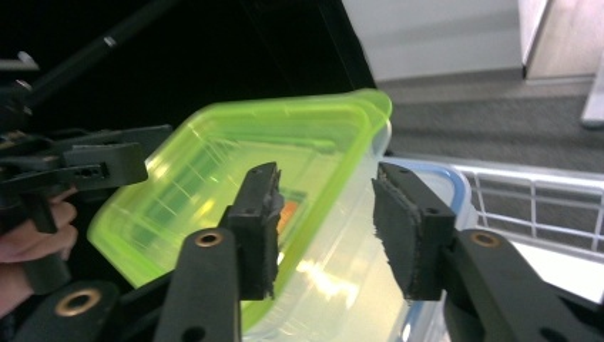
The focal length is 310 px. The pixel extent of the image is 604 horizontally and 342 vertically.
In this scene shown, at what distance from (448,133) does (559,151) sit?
421mm

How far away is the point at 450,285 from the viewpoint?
0.075 metres

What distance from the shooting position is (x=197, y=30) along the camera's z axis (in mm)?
1129

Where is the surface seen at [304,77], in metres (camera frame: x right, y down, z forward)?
(0.013, -0.436, 1.453)

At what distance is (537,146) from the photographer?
3.867 feet

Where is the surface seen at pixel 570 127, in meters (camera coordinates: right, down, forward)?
(1.020, -0.163, 1.164)

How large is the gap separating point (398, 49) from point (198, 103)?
108.4 cm

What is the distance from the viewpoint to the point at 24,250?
8.54 inches

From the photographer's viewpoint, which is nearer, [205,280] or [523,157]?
[205,280]

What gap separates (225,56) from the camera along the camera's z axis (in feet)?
4.042

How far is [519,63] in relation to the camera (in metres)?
1.394

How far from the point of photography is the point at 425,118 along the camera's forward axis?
156.4 cm

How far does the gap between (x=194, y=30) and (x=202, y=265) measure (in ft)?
4.061

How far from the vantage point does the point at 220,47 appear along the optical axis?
1.205 m

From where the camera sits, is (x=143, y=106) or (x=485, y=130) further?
(x=485, y=130)

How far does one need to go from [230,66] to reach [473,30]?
108.3cm

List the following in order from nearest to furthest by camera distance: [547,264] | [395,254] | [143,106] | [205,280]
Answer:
[205,280] < [395,254] < [547,264] < [143,106]

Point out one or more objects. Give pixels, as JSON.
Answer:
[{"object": "lid", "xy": [252, 161]}]
